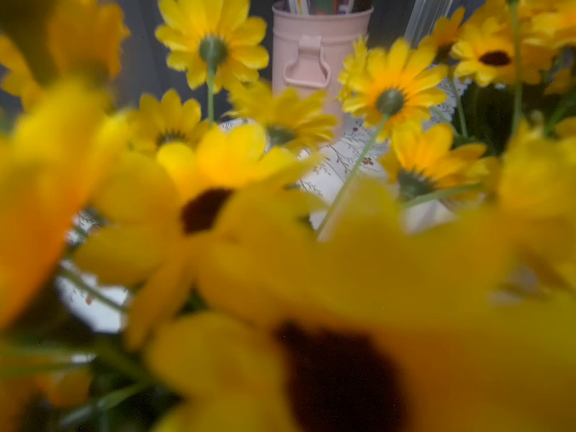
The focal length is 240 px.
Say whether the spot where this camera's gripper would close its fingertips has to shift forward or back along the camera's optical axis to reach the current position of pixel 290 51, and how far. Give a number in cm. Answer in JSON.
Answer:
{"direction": "forward", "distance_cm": 14.5}

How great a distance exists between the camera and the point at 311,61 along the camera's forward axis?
0.766 feet

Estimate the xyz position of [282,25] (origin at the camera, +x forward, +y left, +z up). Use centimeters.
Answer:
(23.3, 0.7, 17.3)

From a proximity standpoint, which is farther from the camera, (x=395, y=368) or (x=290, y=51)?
(x=290, y=51)

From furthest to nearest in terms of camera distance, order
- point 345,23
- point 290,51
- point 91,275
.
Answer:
point 290,51, point 345,23, point 91,275

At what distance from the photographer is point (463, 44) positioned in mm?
146

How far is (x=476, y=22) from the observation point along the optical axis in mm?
150

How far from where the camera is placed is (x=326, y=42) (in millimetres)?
219

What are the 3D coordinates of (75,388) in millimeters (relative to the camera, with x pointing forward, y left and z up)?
(56, 55, -42)

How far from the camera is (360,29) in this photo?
21.9 cm

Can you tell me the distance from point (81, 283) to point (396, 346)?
0.072 m

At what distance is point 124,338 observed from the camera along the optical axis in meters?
0.056

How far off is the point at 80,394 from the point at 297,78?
267mm

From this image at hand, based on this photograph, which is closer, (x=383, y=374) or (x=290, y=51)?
(x=383, y=374)

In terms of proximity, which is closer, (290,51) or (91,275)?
(91,275)

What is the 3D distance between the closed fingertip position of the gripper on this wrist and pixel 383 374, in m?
0.052

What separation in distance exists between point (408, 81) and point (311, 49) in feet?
0.339

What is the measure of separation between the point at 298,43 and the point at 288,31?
0.047 feet

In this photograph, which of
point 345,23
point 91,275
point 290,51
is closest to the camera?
point 91,275

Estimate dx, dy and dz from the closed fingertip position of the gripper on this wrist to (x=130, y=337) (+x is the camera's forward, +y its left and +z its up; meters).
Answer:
(-0.046, 0.022, 0.024)

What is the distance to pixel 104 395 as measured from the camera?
2.49 inches

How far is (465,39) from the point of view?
147 millimetres

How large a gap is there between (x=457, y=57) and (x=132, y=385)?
203 millimetres

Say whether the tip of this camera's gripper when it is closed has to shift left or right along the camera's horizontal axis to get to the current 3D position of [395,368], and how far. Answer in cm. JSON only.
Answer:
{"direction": "right", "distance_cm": 3.5}

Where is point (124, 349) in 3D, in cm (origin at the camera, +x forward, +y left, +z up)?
(5.8, 4.2, -3.2)

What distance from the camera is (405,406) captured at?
5.8 centimetres
